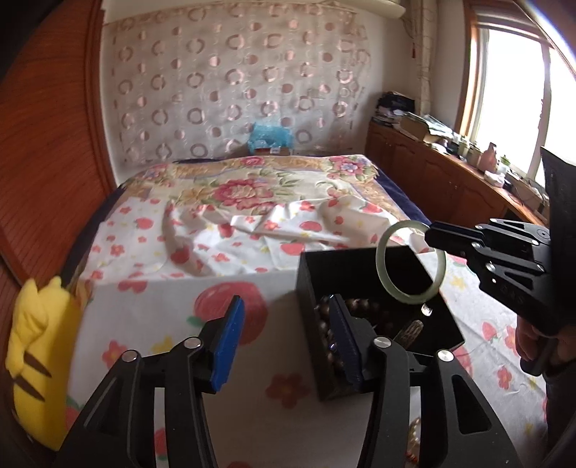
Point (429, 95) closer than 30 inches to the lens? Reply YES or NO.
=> NO
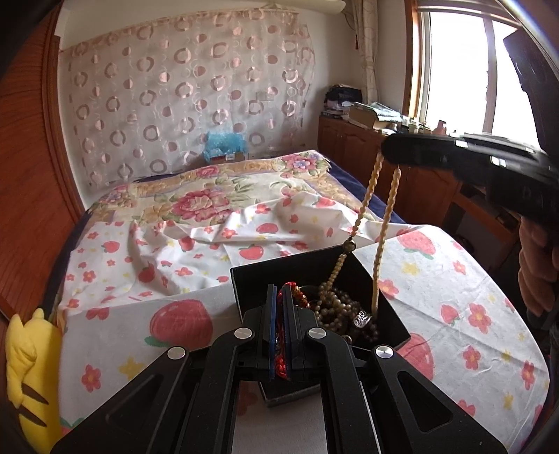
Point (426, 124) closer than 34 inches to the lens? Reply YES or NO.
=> NO
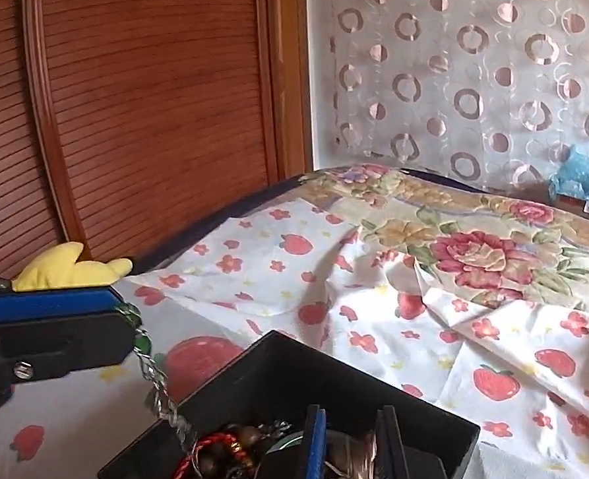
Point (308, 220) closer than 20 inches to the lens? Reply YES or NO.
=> NO
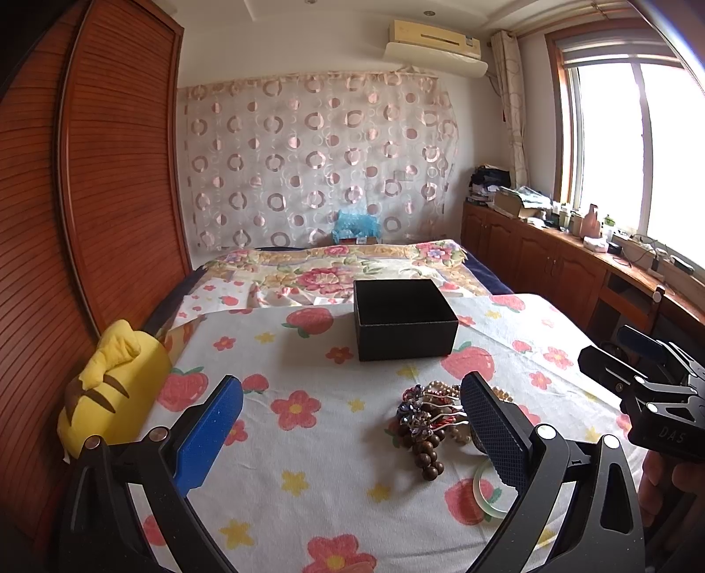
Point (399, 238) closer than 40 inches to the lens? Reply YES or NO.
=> NO
